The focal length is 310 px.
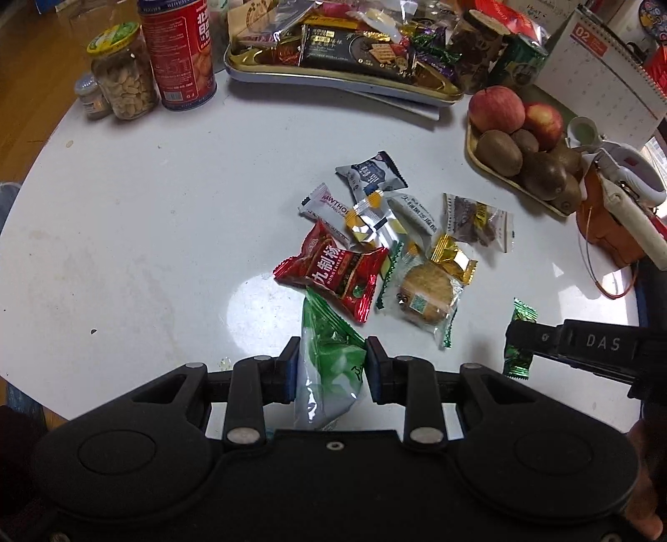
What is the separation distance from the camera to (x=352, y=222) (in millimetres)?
267

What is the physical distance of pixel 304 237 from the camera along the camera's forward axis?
282 mm

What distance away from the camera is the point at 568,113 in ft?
1.145

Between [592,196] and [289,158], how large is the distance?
429 mm

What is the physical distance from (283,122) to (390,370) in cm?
31.0

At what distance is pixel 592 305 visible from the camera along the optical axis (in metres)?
0.322

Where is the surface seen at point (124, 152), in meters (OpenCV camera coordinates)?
(-0.249, -0.139, 0.281)

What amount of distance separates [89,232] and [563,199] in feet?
1.857

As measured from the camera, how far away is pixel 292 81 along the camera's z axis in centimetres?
30.9

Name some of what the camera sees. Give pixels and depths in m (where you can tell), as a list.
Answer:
- gold tray [346,79]: 0.303 m
- red packet [334,271]: 0.240 m
- calendar [604,66]
- red can [179,50]: 0.231 m
- nut jar [124,79]: 0.235 m
- green-and-clear snack packet [329,366]

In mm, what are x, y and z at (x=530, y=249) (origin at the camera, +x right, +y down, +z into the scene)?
(238, -27, 327)

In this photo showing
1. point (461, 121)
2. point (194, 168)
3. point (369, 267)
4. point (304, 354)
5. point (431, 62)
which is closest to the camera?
point (304, 354)

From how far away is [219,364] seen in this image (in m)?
0.233

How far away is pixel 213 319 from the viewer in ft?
0.800

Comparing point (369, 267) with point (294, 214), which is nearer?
point (369, 267)

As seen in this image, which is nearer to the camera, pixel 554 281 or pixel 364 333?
pixel 364 333

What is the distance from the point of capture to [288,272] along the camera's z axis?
25.3 cm

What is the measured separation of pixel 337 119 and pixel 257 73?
11.1 cm
